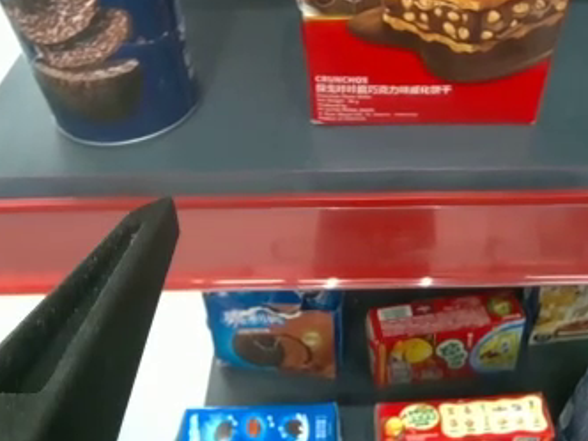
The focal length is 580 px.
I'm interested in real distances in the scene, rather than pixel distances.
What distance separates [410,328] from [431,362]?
0.161 ft

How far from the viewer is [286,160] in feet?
0.814

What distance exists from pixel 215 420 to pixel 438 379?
0.784ft

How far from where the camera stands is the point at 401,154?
0.797 feet

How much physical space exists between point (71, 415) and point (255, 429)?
0.444 metres

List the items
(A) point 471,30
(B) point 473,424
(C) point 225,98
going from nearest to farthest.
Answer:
1. (A) point 471,30
2. (C) point 225,98
3. (B) point 473,424

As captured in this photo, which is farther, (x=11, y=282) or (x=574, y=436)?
(x=574, y=436)

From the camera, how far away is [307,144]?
10.02 inches

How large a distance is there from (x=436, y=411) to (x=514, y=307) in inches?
5.65

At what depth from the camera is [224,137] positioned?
26.3 cm

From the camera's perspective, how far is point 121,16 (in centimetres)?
23.0

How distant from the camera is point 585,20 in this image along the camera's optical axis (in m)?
0.297

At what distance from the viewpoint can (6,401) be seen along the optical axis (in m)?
0.080

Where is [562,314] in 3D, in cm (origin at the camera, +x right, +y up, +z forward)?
(28.7, -9.9, 58.7)

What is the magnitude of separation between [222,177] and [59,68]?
0.248 ft

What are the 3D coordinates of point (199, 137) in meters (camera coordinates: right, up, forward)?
(-0.041, 0.037, 0.265)

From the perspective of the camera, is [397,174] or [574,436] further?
[574,436]

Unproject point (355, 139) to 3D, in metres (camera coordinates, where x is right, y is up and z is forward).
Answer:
(0.027, 0.035, 0.253)

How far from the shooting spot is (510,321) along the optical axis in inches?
21.76

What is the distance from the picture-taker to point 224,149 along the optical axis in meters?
0.257

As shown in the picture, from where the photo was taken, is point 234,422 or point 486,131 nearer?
point 486,131

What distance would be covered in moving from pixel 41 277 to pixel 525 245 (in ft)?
0.671

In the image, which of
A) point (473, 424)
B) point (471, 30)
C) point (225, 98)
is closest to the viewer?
point (471, 30)
